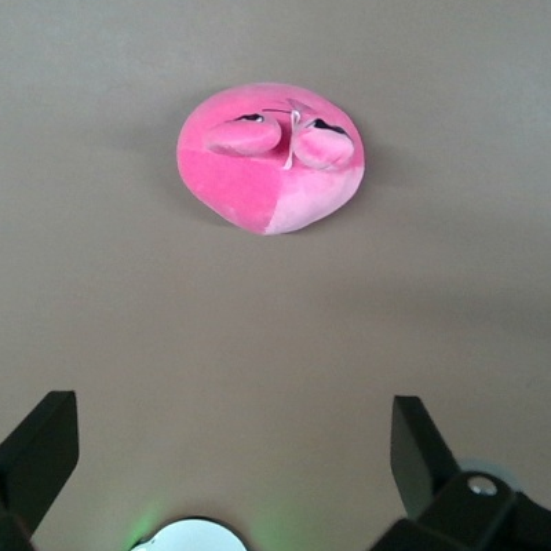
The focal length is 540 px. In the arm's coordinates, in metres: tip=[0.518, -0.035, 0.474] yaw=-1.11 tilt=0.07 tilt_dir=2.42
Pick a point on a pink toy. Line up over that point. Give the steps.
Pink toy: pixel (269, 153)
Going straight down, the gripper lands at: (287, 234)
Error right in the image ~ -0.009 m
Error up in the image ~ 0.090 m
Image right, in the arm's axes = (cos(yaw), sin(yaw)) = (cos(-1.11), sin(-1.11)) = (0.445, -0.896)
Image up, in the arm's axes = (-sin(yaw), cos(yaw)) = (0.896, 0.445)
Move = error right * image right + error up * image up = -0.009 * (0.445, -0.896) + 0.090 * (0.896, 0.445) = (0.077, 0.048) m
Target = tip + move = (0.518, -0.035) + (0.077, 0.048) = (0.595, 0.013) m
Length of the move = sqrt(0.077**2 + 0.048**2) = 0.091 m
Lined up before the move (within 0.02 m)? 0.091 >= 0.02, so no
